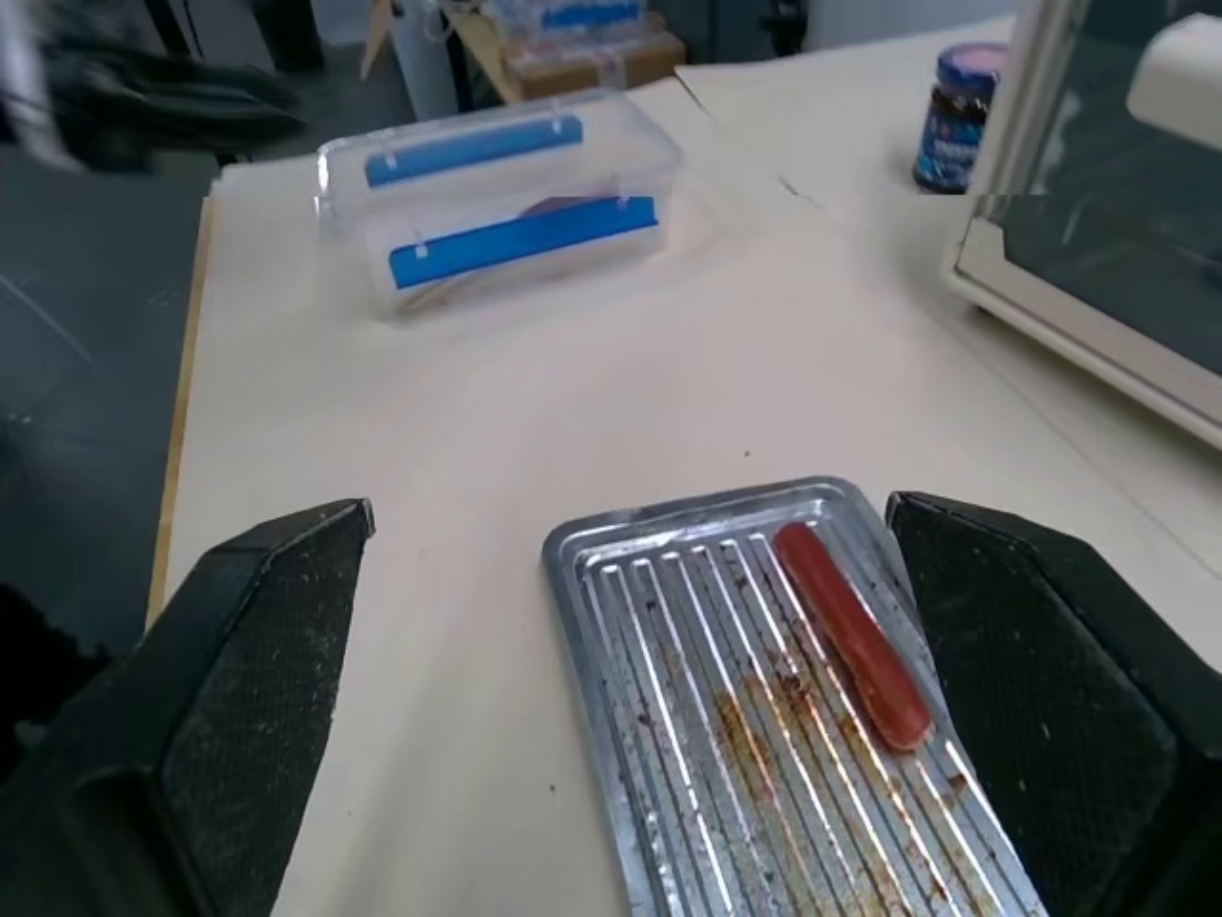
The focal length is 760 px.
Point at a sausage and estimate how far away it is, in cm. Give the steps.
Position in the image: (888, 692)
Edge pixels: (787, 524), (918, 744)
Size in pixels = sqrt((918 - 787)**2 + (744 - 524)**2) = 256 px
Physical size ~ 9.4 cm
Distance = focal length * physical size / size in pixels = 760 * 9.4 / 256 = 27.9 cm
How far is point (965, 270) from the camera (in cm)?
38.6
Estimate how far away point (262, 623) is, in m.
0.070
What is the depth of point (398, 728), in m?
0.269
